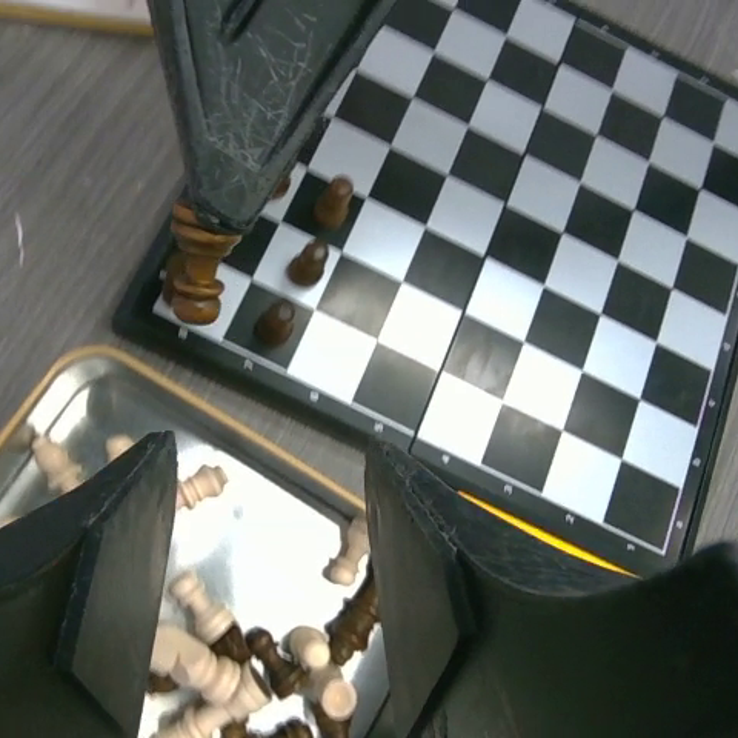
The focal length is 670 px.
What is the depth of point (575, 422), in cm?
31.0
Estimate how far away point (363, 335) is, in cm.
30.3
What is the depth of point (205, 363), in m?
0.292
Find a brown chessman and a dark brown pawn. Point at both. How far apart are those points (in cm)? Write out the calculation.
Brown chessman: pixel (335, 199), depth ≈ 30.2 cm
Dark brown pawn: pixel (286, 675), depth ≈ 26.2 cm
Difference across the image ≈ 20.0 cm
Depth difference = 30.2 − 26.2 = 4.0 cm
Straight-line distance = √(difference across the image² + depth difference²) = √(20.0² + 4.0²) = 20.4 cm
